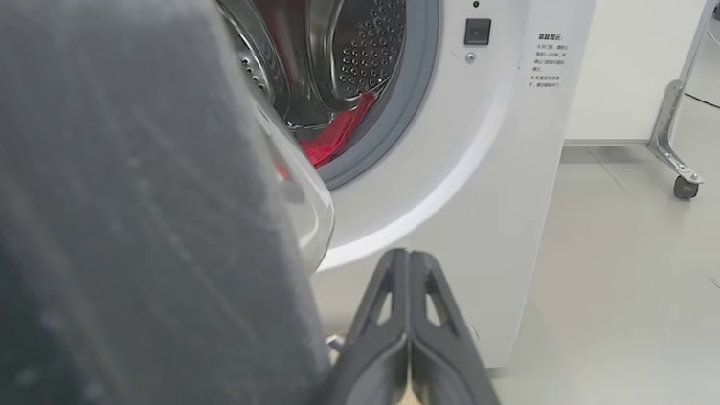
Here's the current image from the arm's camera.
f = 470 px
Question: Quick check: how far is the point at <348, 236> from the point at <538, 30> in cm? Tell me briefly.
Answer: About 26.3 cm.

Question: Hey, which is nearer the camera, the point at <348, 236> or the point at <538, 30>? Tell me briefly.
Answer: Going with the point at <538, 30>.

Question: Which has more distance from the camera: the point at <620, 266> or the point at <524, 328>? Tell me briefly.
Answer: Looks like the point at <620, 266>.

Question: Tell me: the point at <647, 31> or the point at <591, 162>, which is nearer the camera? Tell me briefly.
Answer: The point at <647, 31> is nearer.

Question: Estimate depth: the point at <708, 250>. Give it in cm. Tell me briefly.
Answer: Around 85.3 cm.

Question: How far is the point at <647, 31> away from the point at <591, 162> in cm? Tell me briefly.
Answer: Estimated: 34.6 cm.

